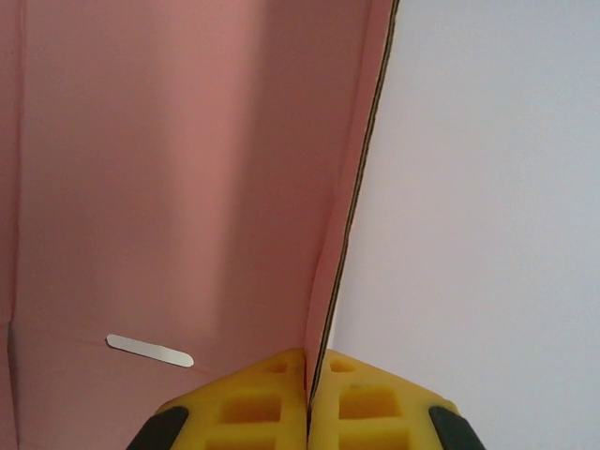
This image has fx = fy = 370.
Camera distance of pixel (x=159, y=434)?
[1] 0.031 m [2] 0.100 m [3] 0.056 m [4] 0.018 m
3
Depth to pixel (x=334, y=401), please.
[1] 0.039 m [2] 0.115 m [3] 0.067 m
3
Need depth of pixel (x=187, y=399) from the camera.
[1] 0.066 m [2] 0.015 m [3] 0.140 m [4] 0.031 m
1
How far is pixel (x=412, y=406) located from pixel (x=159, y=434)?
[1] 0.028 m [2] 0.042 m
2
Estimate depth: pixel (x=263, y=406).
[1] 0.009 m [2] 0.035 m [3] 0.018 m [4] 0.069 m
4
Report the depth value at pixel (x=412, y=406).
[1] 0.064 m [2] 0.140 m [3] 0.013 m [4] 0.029 m
1
